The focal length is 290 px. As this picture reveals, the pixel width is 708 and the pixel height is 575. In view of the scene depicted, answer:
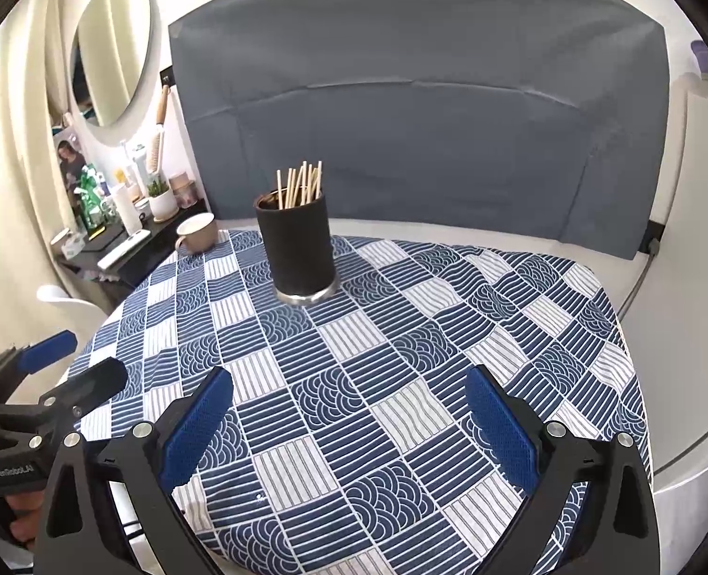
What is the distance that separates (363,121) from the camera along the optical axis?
1.669ft

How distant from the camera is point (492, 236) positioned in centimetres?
58.2

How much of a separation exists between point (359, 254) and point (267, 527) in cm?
47.9

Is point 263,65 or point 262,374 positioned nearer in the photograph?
point 262,374

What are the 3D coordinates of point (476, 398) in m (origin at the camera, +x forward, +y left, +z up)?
(0.103, -0.049, -0.044)

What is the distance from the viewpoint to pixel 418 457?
267 mm

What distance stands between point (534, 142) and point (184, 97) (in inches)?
32.66

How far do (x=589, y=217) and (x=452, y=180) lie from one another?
1.101ft

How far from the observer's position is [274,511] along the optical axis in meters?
0.226

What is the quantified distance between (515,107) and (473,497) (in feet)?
1.974

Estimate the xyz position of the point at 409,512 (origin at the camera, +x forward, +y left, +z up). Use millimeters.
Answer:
(220, -57, -222)

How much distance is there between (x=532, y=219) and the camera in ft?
1.747

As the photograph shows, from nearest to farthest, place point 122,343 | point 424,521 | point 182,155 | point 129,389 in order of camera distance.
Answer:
point 424,521 → point 129,389 → point 122,343 → point 182,155

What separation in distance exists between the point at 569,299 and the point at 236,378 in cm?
56.1

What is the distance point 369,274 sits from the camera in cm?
51.7

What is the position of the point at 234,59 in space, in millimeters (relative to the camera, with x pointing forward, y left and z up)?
(460, 263, 514)

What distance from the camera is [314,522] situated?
0.710 feet

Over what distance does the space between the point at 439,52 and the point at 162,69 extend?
2.316 ft

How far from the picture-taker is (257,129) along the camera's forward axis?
57.1cm

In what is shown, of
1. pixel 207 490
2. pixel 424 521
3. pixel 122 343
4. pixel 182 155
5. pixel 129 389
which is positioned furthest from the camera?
pixel 182 155

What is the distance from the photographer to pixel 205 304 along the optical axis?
0.482 meters

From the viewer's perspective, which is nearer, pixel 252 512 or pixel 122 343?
pixel 252 512

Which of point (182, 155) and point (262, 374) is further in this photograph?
point (182, 155)
